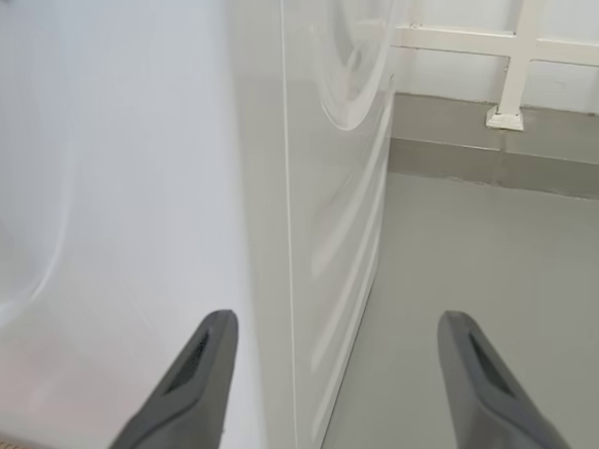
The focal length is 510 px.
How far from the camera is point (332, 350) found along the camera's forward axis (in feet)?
1.558

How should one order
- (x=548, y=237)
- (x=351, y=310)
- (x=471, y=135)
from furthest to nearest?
1. (x=471, y=135)
2. (x=548, y=237)
3. (x=351, y=310)

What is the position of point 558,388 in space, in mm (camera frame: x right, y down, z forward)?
(318, 203, 589)

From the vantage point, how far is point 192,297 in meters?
0.244

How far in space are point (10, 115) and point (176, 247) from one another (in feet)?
0.327

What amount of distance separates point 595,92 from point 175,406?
4.266 feet

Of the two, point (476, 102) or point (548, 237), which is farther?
point (476, 102)

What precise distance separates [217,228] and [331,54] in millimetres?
142

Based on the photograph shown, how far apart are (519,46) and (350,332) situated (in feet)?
2.414

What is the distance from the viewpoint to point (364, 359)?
2.071ft

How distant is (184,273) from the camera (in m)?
0.237

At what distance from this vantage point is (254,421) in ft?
0.945

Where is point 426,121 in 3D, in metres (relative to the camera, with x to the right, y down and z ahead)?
(0.268, -0.218, 1.101)

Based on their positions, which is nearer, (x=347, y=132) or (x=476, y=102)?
(x=347, y=132)

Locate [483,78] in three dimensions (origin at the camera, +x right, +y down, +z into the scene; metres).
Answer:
(0.402, -0.319, 1.138)

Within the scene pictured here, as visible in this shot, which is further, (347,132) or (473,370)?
(347,132)

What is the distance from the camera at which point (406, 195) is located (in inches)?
39.05

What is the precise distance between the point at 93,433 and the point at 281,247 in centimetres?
21.5

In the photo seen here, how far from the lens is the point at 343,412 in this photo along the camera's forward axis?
22.13 inches

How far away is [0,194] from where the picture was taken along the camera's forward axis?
0.274 meters

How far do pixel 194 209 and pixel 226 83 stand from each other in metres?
0.056

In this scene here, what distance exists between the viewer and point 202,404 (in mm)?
81

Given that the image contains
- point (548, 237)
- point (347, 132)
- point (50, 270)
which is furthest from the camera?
point (548, 237)
